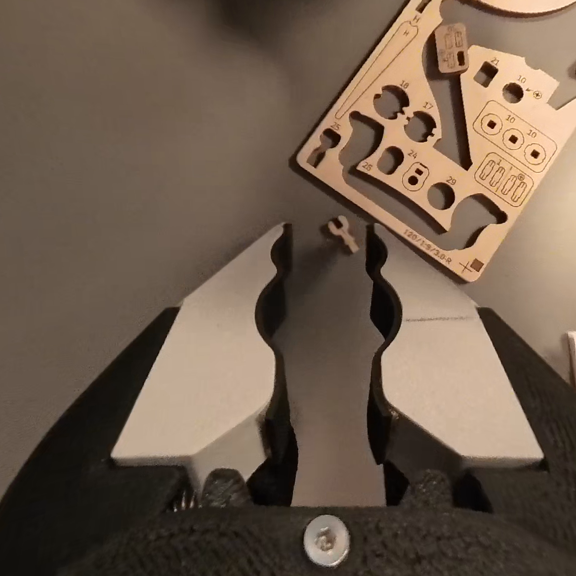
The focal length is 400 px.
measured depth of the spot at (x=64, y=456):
70 mm.
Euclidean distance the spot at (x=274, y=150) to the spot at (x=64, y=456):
132 mm.
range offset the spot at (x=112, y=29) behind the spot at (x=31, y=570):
116 mm.
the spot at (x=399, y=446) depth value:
71 mm.
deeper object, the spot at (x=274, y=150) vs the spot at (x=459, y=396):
The spot at (x=274, y=150).
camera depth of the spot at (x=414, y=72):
160 mm.
